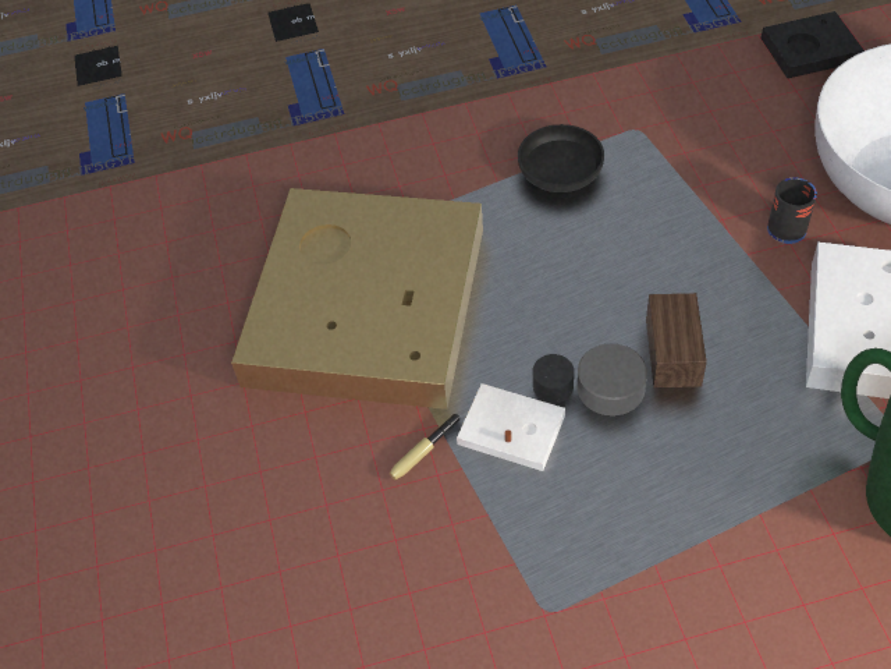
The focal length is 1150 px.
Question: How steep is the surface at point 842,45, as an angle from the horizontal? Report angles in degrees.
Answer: 0 degrees

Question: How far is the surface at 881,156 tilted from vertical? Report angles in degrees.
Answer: 90 degrees

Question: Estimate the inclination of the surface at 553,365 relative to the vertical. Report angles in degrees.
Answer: 90 degrees

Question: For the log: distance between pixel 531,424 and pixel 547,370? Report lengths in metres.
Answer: 0.04 meters

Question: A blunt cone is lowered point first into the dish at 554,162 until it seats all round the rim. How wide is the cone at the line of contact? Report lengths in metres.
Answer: 0.07 meters

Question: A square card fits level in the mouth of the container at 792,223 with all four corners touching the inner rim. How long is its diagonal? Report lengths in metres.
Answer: 0.03 meters

